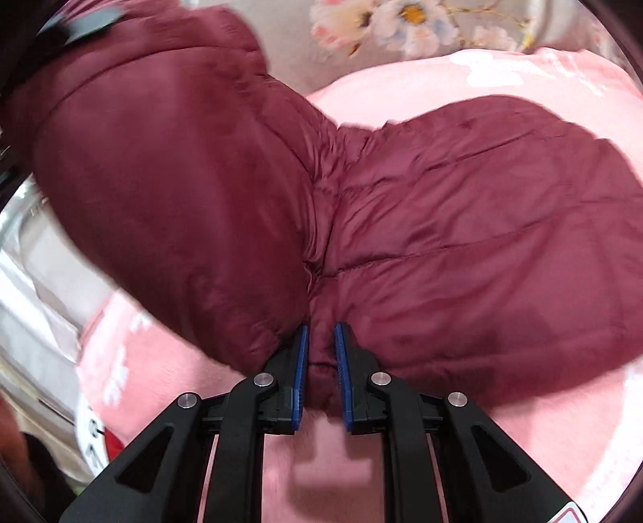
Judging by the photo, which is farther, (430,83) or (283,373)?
(430,83)

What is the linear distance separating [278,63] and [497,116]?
631 mm

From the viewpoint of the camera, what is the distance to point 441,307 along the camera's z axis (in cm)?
10.0

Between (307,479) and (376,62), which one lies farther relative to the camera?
(376,62)

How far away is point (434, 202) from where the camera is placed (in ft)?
0.442

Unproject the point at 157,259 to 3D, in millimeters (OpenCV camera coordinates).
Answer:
(-50, -3, 64)

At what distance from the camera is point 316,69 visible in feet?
1.730

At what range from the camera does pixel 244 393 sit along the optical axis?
0.218 ft

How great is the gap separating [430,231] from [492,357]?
74mm

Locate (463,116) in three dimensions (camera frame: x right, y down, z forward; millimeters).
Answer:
(125, -137, 166)

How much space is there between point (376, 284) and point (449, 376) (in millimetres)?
58

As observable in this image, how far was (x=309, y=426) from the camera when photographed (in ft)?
0.410

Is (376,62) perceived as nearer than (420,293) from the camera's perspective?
No

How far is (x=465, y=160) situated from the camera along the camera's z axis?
0.473 feet

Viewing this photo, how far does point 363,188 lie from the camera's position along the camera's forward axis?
0.569ft

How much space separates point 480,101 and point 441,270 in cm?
20.7

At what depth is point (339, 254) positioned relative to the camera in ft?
0.481
